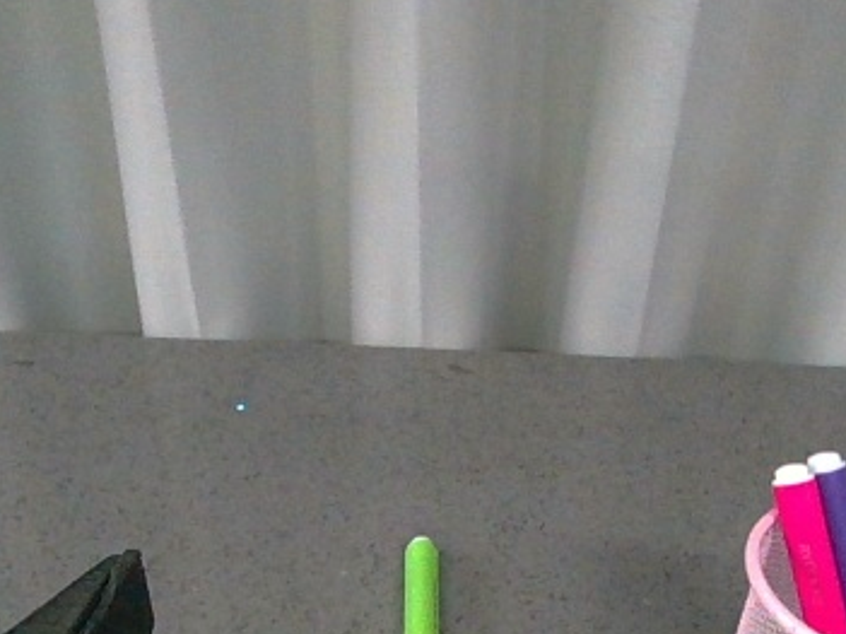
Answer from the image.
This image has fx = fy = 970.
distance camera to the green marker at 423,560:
46 cm.
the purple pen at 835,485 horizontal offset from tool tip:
13 cm to the right.
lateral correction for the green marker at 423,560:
Left.
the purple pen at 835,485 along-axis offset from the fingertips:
19 cm.
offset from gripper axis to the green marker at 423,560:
2 cm to the left and 23 cm down.
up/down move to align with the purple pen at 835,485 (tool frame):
12 cm down.
